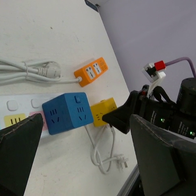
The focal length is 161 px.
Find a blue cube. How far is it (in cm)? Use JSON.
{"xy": [68, 112], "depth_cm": 25.2}
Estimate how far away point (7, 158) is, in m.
0.090
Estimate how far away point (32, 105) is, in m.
0.269
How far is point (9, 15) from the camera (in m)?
0.330
